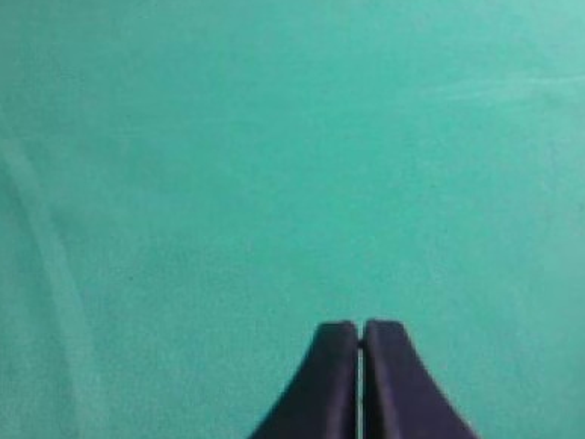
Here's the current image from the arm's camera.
The spot at x=239, y=21 vs the spot at x=561, y=205: is the first one nearer the camera?
(1) No
(2) Yes
Answer: 1
Distance of the spot at x=294, y=415 from the lens?
(1) 88 mm
(2) 14 mm
(3) 48 mm
(4) 26 mm
Answer: 1
what is distance of the spot at x=475, y=244 to the camera
(1) 145 mm
(2) 306 mm
Answer: 2
For this image, determine the depth of the spot at x=195, y=211.
(1) 196 mm
(2) 337 mm
Answer: 2
